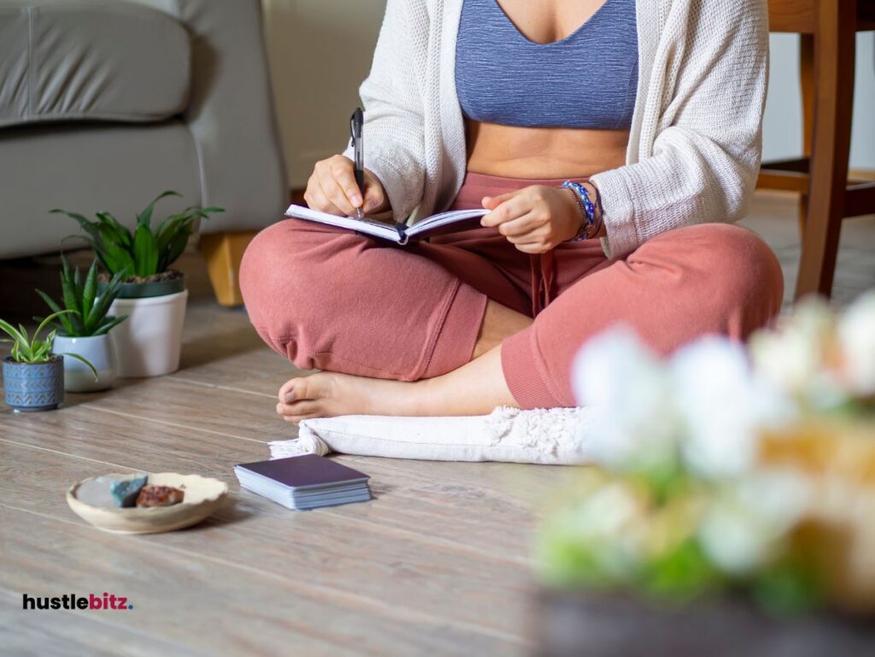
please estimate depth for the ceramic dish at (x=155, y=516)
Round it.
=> 1.91 m.
